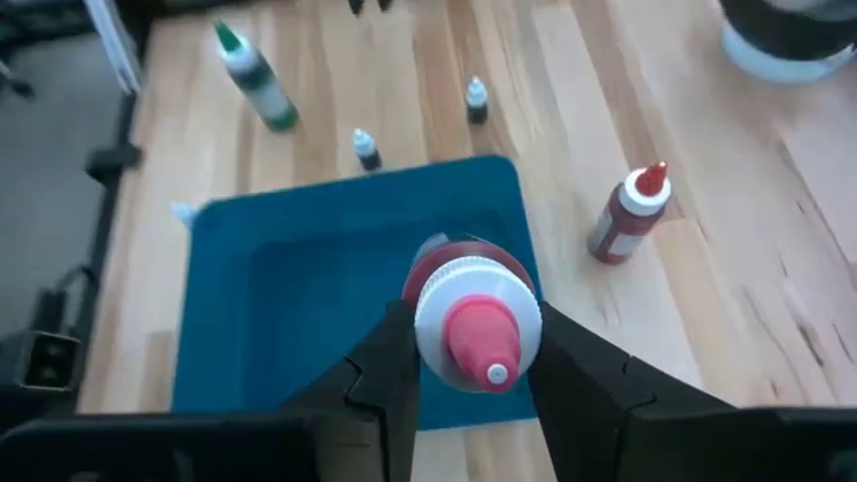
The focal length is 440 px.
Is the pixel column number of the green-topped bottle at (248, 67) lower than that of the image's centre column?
Yes.
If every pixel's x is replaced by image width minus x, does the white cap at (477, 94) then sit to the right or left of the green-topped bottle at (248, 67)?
Left.
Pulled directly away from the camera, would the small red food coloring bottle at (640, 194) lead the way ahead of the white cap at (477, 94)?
No.
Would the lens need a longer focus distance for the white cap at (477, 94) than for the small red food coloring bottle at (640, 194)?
Yes.
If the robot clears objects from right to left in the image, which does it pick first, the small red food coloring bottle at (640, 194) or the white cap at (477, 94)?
The small red food coloring bottle.
